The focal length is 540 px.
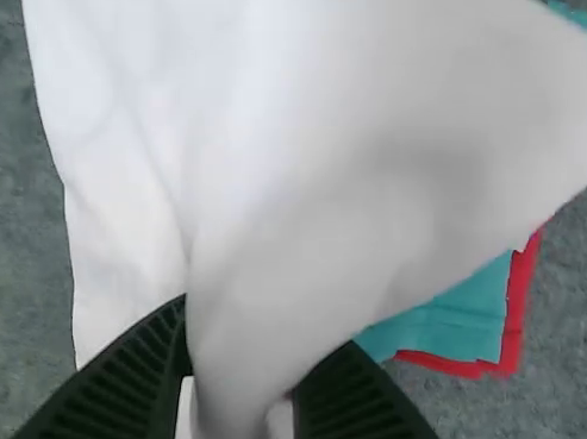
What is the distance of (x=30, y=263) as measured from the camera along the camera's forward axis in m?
0.265

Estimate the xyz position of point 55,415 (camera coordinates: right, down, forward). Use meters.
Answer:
(-0.039, 0.032, 0.087)

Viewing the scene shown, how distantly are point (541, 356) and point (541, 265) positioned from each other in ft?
0.171

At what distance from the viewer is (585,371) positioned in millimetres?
318

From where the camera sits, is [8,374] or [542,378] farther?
[542,378]

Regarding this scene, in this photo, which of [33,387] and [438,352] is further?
[33,387]

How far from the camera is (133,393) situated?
9.5cm

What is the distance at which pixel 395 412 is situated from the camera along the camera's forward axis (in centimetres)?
9.3

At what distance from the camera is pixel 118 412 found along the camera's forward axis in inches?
3.57

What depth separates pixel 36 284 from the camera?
0.874 ft

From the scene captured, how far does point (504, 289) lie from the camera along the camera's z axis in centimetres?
24.1

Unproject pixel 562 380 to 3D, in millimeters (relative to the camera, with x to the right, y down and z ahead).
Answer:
(155, 93, 316)

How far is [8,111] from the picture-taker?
10.25 inches

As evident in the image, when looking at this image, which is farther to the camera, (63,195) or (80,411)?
(63,195)

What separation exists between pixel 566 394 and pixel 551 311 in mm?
50

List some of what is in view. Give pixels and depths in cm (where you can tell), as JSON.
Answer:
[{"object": "white shirt", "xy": [298, 161]}, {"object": "teal shirt", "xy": [453, 315], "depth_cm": 23.8}, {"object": "red shirt", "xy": [509, 311], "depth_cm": 24.6}]

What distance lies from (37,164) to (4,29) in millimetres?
67

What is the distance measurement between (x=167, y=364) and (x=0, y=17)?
0.231 m
